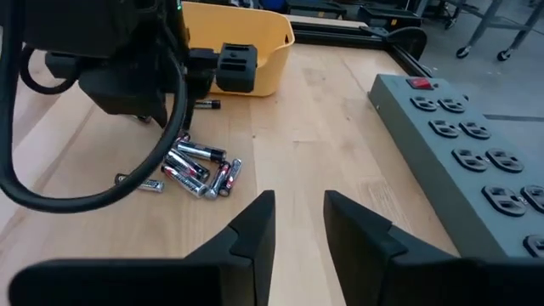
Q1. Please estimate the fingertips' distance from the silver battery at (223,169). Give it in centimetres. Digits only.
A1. 16.9

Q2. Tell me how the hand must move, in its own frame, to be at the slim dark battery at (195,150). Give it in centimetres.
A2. 9.0 to the left, 3.8 down and 16.8 forward

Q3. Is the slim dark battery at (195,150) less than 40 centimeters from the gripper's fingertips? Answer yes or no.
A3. yes

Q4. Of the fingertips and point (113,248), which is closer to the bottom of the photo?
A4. point (113,248)

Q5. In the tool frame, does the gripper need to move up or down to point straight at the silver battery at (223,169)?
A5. down

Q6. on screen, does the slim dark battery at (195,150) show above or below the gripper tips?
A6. above

